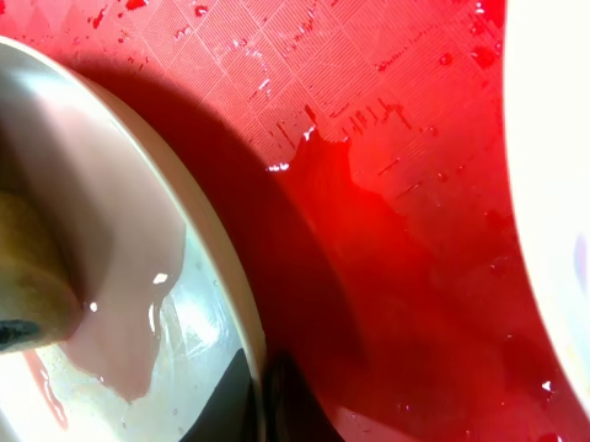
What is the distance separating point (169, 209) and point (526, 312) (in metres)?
0.080

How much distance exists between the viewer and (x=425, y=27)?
6.9 cm

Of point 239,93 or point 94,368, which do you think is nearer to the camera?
point 239,93

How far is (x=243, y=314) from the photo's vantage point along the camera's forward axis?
0.286 ft

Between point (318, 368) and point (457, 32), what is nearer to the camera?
point (457, 32)

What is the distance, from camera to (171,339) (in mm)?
112

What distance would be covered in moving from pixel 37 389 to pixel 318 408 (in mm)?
146

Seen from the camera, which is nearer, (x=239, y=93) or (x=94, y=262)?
(x=239, y=93)

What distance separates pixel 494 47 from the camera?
2.57 inches

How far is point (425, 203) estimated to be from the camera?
0.075m

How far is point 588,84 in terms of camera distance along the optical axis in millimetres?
59

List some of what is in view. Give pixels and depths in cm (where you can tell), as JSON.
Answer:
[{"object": "tray", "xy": [366, 184], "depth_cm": 7.9}, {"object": "plate", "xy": [144, 160]}]

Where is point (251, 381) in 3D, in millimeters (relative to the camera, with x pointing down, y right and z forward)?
(30, -8, 75)

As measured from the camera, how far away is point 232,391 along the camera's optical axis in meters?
0.070

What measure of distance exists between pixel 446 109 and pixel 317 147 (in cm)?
2.5

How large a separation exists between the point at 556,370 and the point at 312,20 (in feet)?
0.251

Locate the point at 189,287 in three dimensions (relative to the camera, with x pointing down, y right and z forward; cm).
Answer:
(1.8, -2.8, 10.4)

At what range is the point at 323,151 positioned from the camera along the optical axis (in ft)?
0.267
